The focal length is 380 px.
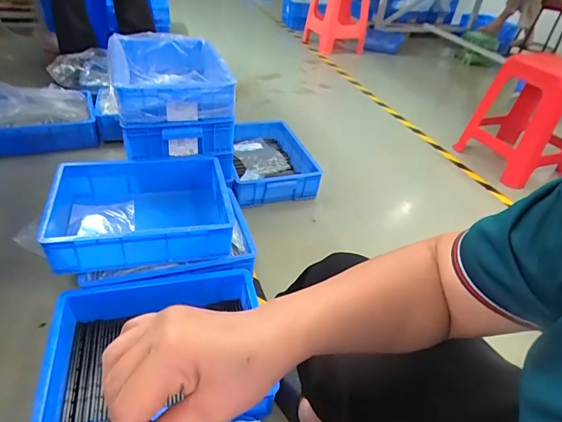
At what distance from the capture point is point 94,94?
182.5 centimetres

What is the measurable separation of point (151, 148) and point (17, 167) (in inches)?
28.36

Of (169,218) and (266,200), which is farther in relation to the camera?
(266,200)

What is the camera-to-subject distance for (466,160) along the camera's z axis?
1.690 m

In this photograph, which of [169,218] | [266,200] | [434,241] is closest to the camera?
[434,241]

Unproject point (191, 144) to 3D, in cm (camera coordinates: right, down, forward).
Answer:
(-26.9, -19.9, 114.6)

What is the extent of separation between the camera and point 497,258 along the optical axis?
0.931 ft

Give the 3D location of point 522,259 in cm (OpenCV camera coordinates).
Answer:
(16.8, 3.4, 26.7)

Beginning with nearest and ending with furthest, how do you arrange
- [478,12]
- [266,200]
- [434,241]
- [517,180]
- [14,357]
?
[434,241] → [14,357] → [266,200] → [517,180] → [478,12]

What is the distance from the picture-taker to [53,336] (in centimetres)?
75.1

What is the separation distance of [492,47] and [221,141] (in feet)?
6.214

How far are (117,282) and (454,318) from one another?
2.445 ft

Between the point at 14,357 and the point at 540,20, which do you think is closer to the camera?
the point at 14,357

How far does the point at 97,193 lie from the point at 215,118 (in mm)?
399

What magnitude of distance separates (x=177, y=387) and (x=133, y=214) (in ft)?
2.959

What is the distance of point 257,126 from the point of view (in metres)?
1.662

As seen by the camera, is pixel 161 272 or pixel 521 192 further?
pixel 521 192

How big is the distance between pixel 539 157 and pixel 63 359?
1.651 metres

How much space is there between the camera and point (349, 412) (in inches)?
16.30

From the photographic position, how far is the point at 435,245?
1.197ft

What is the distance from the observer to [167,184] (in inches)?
44.72

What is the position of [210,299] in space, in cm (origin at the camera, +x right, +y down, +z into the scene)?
(-17.4, 21.9, 94.8)

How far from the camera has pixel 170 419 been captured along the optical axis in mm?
222
